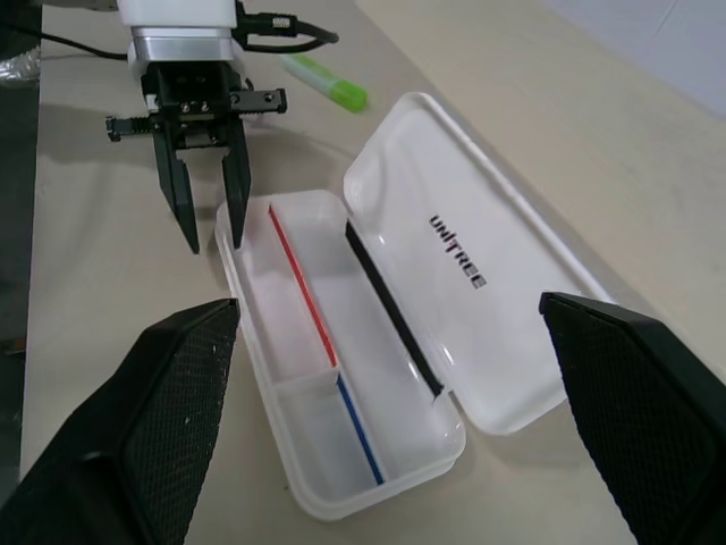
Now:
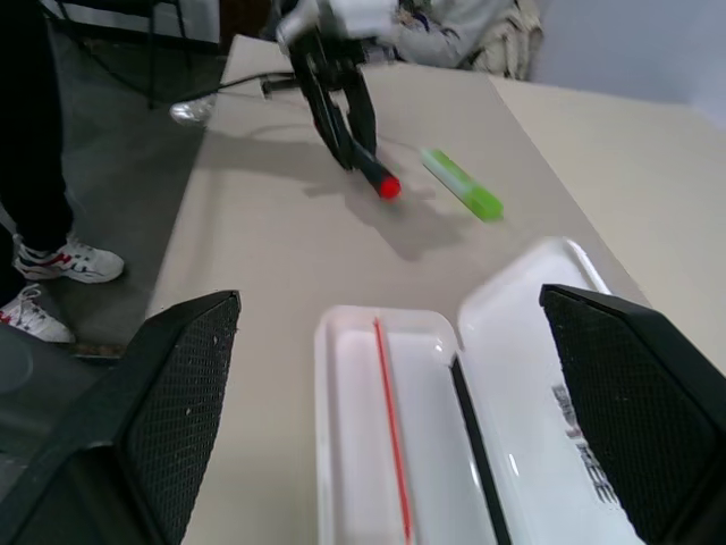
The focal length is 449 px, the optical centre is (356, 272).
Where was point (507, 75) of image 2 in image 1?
out of view
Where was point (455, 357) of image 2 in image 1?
[347, 223]
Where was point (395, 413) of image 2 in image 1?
[304, 280]
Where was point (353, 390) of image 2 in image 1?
[262, 269]
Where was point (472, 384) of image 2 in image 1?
[365, 240]
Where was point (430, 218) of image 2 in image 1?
[302, 116]
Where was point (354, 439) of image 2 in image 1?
[272, 307]
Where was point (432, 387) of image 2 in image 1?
[333, 254]
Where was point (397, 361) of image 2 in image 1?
[297, 239]
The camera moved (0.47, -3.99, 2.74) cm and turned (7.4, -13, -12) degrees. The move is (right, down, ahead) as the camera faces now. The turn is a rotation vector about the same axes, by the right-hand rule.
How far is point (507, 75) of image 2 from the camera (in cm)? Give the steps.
Same point in image 1: out of view, so can't triangulate
Depth ≈ 121.9 cm
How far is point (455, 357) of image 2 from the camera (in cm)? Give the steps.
Same point in image 1: (347, 223)
Lens distortion: small
With the camera's turn undone = (347, 223) rotated by (-7.4, 13, 12) degrees = (454, 291)
Disparity in y = 291 - 357 = -66 px
Pixels from centre = 291 - 272 = 19 px
Depth = (focal length * move down - pixels from centre * move ahead) / disparity = (449 * (-3.99) - 19 * 2.74) / (-66) = (-1791.51 - 52.06) / (-66) = -1843.57 / (-66) = 27.9 cm
